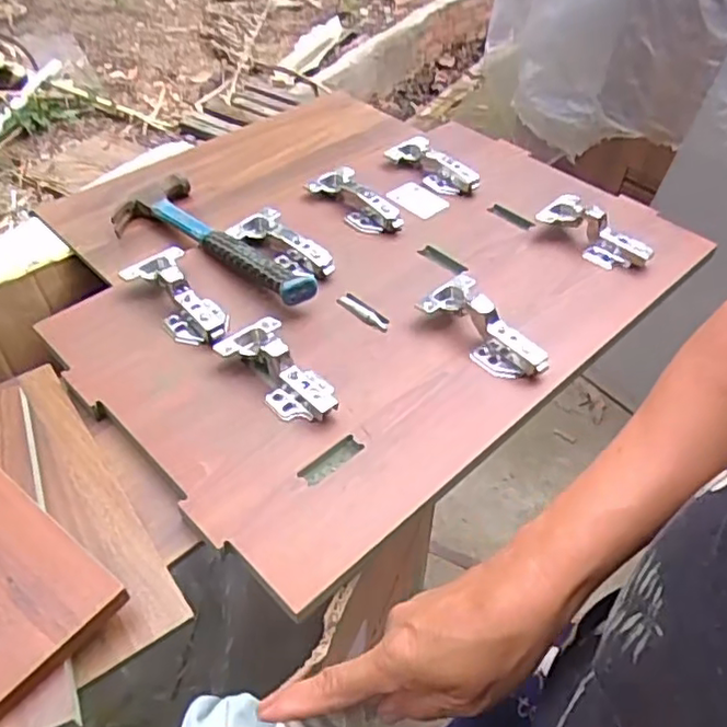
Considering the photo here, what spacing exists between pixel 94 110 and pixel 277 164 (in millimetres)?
1263

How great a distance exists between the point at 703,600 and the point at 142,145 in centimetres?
188.0

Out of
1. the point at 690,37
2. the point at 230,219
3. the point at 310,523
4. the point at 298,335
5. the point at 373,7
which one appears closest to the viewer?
the point at 310,523

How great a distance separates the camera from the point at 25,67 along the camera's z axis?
5.905 feet

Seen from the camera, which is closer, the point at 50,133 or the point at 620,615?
the point at 620,615

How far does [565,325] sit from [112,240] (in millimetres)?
445

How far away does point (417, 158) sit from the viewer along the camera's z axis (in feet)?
2.538

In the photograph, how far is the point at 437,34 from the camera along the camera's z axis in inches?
104.97

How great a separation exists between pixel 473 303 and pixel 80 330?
33.2cm

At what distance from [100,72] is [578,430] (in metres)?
1.666

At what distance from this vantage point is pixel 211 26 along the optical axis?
2.220 meters

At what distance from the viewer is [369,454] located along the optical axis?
1.683 feet

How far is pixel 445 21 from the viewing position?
8.704 ft

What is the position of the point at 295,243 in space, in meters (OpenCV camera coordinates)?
(-0.064, -0.113, 0.649)

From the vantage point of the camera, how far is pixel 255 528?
46.9 centimetres

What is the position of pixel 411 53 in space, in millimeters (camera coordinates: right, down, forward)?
(184, -1198, 2661)

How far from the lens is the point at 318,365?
22.52 inches

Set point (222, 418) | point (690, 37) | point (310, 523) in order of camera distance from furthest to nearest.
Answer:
point (690, 37) > point (222, 418) > point (310, 523)

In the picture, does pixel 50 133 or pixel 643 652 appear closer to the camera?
pixel 643 652

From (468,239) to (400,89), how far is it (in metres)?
2.031

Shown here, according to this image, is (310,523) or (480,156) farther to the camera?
(480,156)

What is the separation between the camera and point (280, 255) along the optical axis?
65.3cm

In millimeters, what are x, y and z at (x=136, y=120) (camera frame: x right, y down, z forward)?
(-614, -656, 1863)
